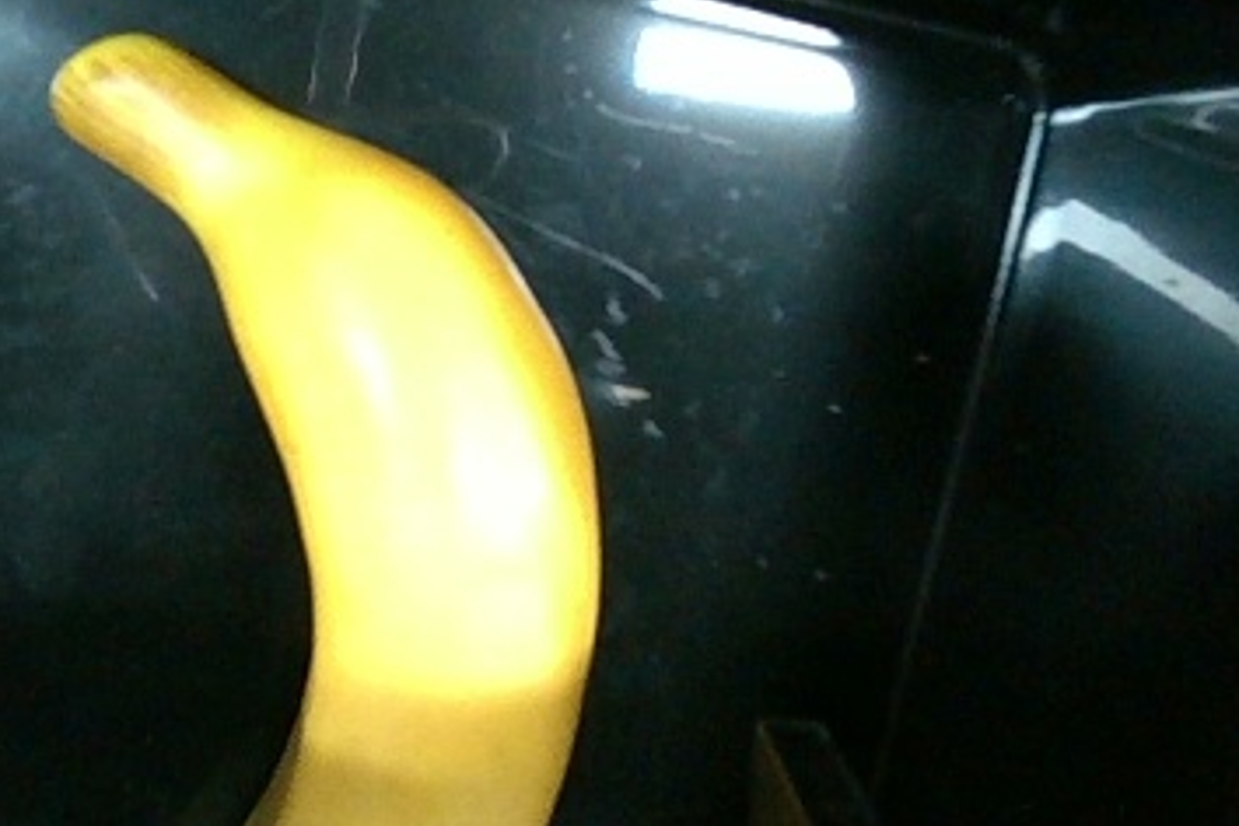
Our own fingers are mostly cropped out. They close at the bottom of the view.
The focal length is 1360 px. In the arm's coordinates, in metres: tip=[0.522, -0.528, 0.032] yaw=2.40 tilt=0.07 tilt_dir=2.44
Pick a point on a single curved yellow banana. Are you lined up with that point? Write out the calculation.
Single curved yellow banana: pixel (411, 628)
Where the gripper would land: (352, 800)
Offset right in the image ≈ 0.007 m
Offset up in the image ≈ 0.023 m
Image right, in the arm's axes = (cos(yaw), sin(yaw)) = (cos(2.40), sin(2.40)) = (-0.737, 0.675)
Image up, in the arm's axes = (-sin(yaw), cos(yaw)) = (-0.675, -0.737)
Move = offset right × image right + offset up × image up = 0.007 × (-0.737, 0.675) + 0.023 × (-0.675, -0.737) = (-0.021, -0.012) m
New position = tip + move = (0.522, -0.528) + (-0.021, -0.012) = (0.501, -0.540) m
Length of the move = √((-0.021)² + (-0.012)²) = 0.024 m
Lined up (within 0.02 m)? 0.024 ≥ 0.02, so no
